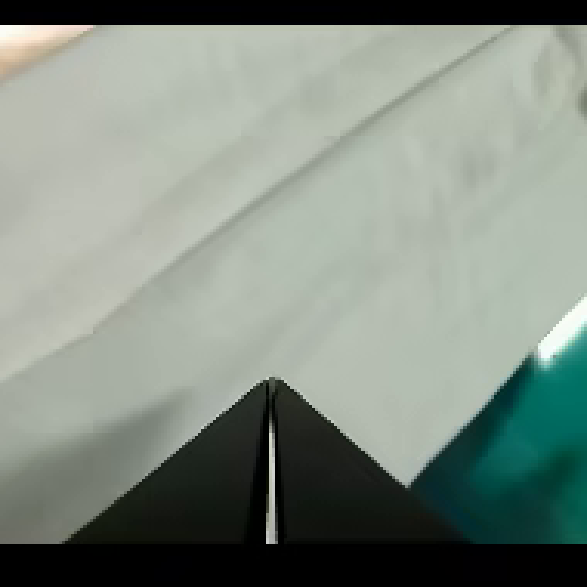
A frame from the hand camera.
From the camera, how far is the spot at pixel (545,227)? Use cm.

37.1 centimeters

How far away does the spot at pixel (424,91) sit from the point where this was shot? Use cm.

31.6 centimeters

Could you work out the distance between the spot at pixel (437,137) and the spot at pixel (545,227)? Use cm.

8.6 centimeters

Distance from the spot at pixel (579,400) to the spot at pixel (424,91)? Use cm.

19.0 centimeters

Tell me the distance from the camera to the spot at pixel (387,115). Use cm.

30.5 centimeters

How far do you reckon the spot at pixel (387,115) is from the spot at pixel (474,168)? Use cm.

5.6 centimeters

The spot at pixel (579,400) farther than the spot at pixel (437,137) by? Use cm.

7.6 centimeters

